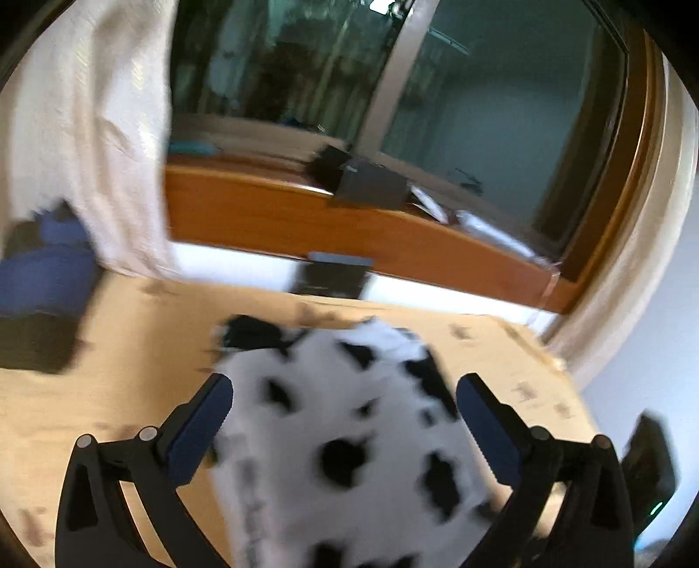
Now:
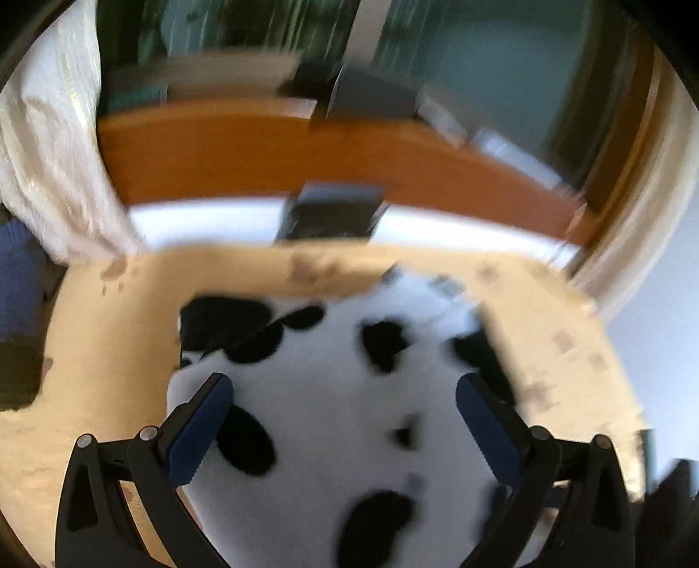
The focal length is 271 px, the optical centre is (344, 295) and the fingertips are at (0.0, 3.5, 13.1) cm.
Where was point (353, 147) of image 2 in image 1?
[355, 223]
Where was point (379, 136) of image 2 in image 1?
[375, 217]
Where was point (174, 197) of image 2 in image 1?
[214, 242]
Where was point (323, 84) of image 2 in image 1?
[335, 170]
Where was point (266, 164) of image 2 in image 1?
[288, 230]
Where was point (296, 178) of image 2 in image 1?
[309, 244]
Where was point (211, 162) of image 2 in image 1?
[247, 220]
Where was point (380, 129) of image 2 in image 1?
[376, 210]
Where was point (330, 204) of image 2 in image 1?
[332, 269]
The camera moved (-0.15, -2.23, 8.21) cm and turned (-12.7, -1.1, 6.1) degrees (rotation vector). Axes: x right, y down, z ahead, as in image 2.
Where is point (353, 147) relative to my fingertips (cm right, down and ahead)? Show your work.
Match in image 1: (355, 223)
Lens distortion: too large to triangulate
Depth by eye ≈ 25.5 cm
Right of the camera ≈ 0.9 cm
Down from the camera ≈ -15.7 cm
Offset = (right, down, depth) - fingertips = (0.9, -15.7, 25.5) - (0.0, 3.5, 13.1) = (0.9, -19.2, 12.4) cm
Would the fingertips close on that exact spot? no
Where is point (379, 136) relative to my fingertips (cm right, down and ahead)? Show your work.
Match in image 1: (375, 217)
Lens distortion: too large to triangulate
Depth by eye ≈ 24.9 cm
Right of the camera ≈ 3.7 cm
Down from the camera ≈ -16.8 cm
Offset = (right, down, depth) - fingertips = (3.7, -16.8, 24.9) - (0.0, 3.5, 13.1) = (3.7, -20.3, 11.8) cm
Would the fingertips close on that exact spot? no
